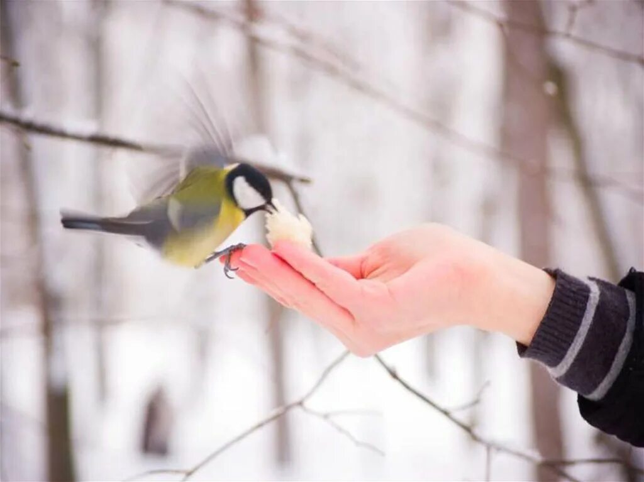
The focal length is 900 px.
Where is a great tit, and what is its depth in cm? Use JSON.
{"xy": [192, 212], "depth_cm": 52.3}
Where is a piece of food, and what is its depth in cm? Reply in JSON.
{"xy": [288, 227], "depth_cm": 49.6}
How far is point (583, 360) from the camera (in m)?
0.467
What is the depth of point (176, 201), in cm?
52.4
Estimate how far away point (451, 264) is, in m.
0.465
